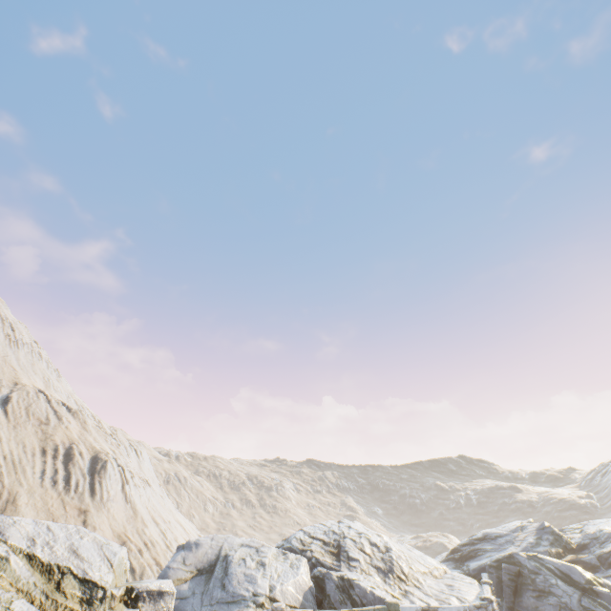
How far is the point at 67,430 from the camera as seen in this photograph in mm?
42969

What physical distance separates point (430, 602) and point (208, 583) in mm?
15069

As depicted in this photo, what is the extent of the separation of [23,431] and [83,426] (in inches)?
383

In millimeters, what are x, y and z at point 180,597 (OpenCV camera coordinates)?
(-6997, 16379, 17156)

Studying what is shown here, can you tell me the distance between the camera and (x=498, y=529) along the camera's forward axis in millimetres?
34094

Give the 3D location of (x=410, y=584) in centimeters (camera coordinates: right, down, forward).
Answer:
(795, 2105, 2303)

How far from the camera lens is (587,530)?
32.5 m

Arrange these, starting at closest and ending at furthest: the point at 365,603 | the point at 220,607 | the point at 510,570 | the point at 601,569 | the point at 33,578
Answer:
the point at 33,578 → the point at 220,607 → the point at 365,603 → the point at 510,570 → the point at 601,569

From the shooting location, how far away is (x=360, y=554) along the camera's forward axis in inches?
977

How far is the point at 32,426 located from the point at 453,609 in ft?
161

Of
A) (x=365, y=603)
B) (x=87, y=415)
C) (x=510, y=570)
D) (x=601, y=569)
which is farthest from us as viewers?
(x=87, y=415)

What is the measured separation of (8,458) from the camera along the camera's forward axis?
106 feet

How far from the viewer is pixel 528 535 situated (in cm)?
3003

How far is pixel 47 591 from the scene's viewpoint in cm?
1290

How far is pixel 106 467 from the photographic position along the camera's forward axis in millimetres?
38594

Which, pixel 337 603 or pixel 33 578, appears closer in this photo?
pixel 33 578

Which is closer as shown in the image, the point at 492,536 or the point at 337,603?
the point at 337,603

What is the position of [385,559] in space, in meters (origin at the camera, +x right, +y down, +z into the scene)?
(6.52, 20.79, 24.97)

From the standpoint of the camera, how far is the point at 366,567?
23438 mm

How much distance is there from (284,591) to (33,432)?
128ft

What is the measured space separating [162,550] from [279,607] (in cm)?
2551

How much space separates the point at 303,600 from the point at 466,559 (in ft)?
79.7

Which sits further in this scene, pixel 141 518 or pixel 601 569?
pixel 141 518
